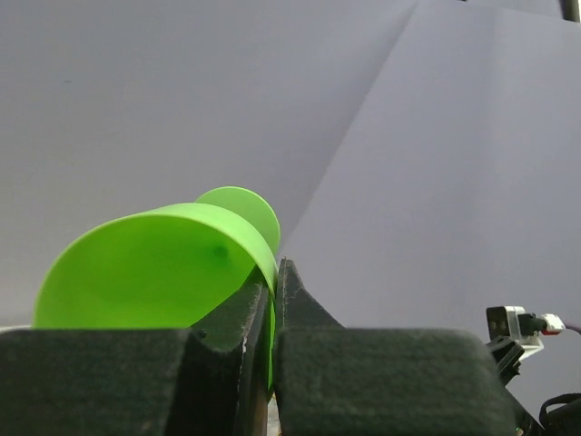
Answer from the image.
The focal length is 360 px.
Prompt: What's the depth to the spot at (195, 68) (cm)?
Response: 58.6cm.

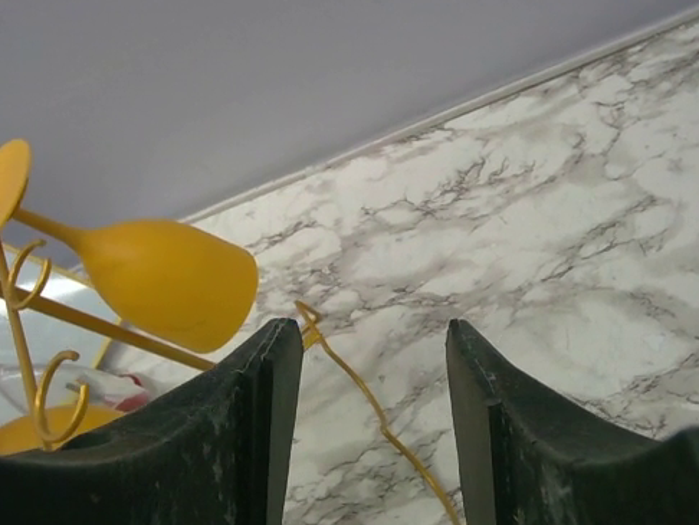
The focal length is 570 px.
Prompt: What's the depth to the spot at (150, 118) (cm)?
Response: 65.1cm.

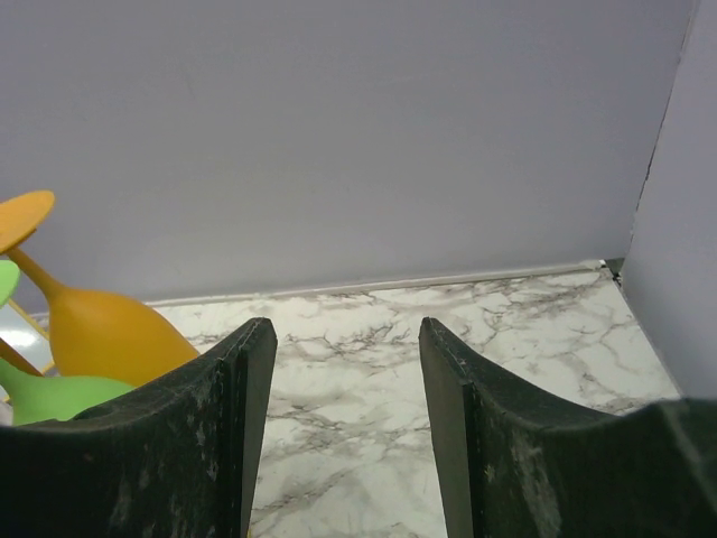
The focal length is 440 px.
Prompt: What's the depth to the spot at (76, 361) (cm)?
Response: 28.5cm.

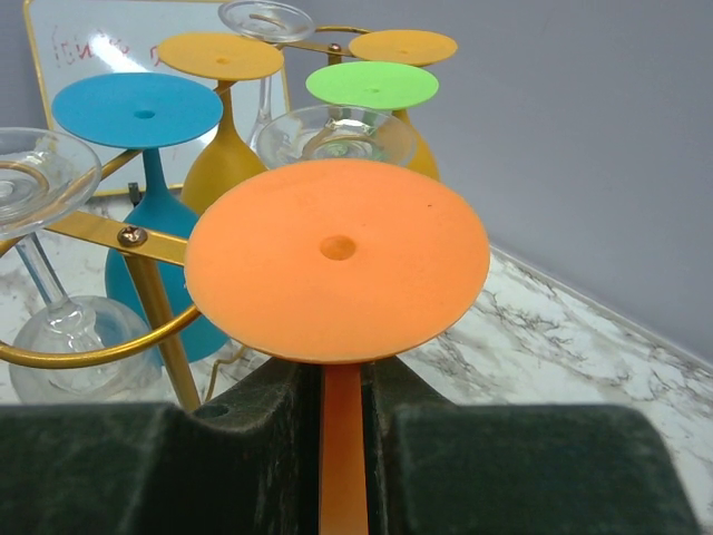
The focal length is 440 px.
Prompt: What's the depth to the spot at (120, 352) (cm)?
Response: 12.0cm.

